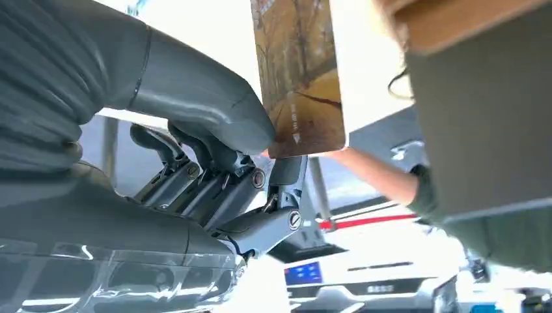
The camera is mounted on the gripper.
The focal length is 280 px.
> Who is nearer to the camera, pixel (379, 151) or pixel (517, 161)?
Pixel (517, 161).
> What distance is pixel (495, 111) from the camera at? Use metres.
Roughly 0.22 m.
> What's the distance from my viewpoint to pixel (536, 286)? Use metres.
Roughly 1.47 m.
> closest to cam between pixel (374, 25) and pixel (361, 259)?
Pixel (374, 25).
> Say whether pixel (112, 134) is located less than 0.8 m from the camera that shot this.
Nope.
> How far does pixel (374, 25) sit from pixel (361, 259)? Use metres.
Roughly 6.05 m.
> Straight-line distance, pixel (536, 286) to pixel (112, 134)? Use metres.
Roughly 2.29 m.
